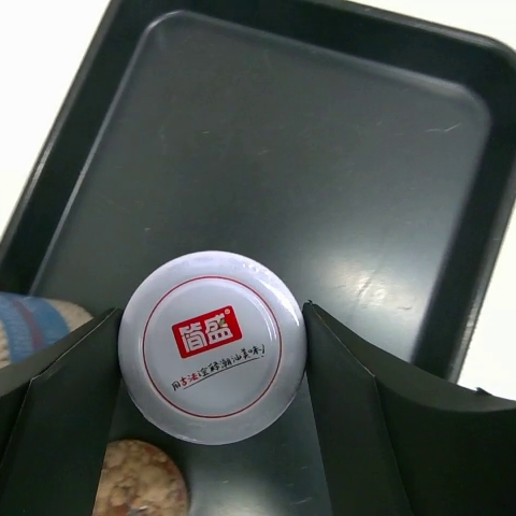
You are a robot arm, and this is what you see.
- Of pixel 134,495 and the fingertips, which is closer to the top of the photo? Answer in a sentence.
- The fingertips are nearer the top of the photo than pixel 134,495.
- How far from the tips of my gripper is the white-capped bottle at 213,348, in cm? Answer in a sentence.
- From the fingertips, the distance to the white-capped bottle at 213,348 comes to 2.1 centimeters.
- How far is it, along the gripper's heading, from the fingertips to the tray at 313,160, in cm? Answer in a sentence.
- For the fingertips to be even with the tray at 313,160, the arm must advance 11.6 centimeters.
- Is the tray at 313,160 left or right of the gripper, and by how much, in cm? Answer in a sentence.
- The left/right gap between the gripper fingers and the tray at 313,160 measures 5.4 centimeters right.
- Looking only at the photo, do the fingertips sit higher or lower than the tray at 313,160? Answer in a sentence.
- The fingertips are lower in the photo.
